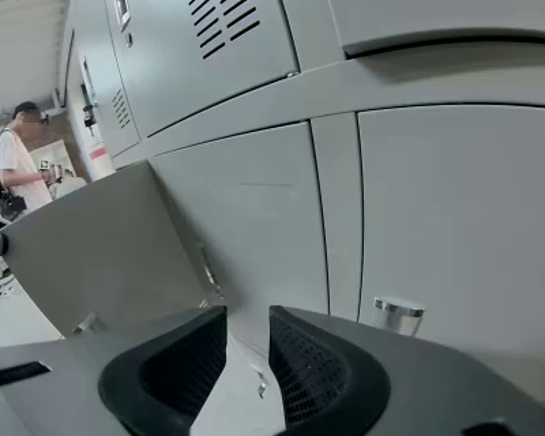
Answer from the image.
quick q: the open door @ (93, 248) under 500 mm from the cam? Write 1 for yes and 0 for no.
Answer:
1
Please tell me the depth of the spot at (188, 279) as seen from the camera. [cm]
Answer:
40.7 cm.
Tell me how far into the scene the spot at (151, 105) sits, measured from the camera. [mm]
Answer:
224 mm.
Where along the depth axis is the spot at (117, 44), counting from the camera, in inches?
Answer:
8.0 in.
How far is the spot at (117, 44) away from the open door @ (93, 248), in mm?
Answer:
325 mm.
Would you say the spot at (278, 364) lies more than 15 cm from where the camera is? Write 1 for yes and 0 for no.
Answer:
0
